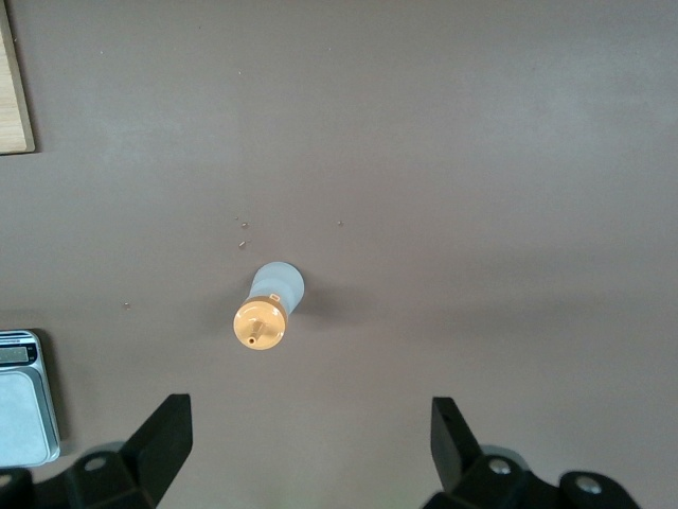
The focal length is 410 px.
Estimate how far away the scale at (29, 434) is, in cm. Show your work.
True span ≈ 19.6 cm
Edge pixels: (30, 331), (30, 466)
Span in pixels = 466 - 331 = 135 px
Depth = focal length · true span / span in pixels = 410 · 19.6 / 135 = 59.5 cm
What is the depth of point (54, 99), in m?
0.527
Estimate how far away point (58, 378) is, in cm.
59.8
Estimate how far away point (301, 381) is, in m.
0.602
